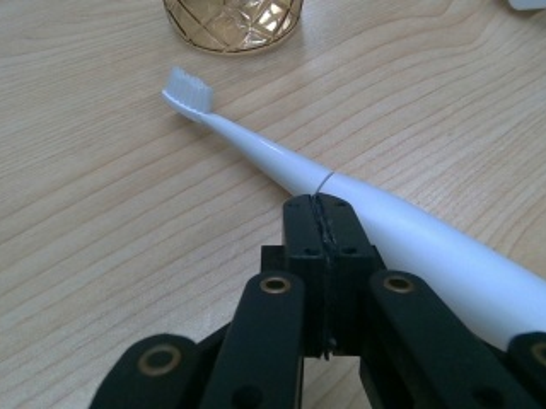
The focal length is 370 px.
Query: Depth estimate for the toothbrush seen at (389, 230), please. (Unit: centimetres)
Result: 9.9 centimetres, roughly.
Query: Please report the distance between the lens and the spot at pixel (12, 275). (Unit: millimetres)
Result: I'd estimate 134 millimetres.
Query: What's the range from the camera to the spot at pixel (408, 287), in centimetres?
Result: Its depth is about 7.1 centimetres.
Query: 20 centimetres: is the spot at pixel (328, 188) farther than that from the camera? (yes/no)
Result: No.
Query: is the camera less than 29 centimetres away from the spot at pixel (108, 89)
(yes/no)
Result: Yes.
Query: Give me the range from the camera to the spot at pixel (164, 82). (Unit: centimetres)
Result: 17.7 centimetres or so.
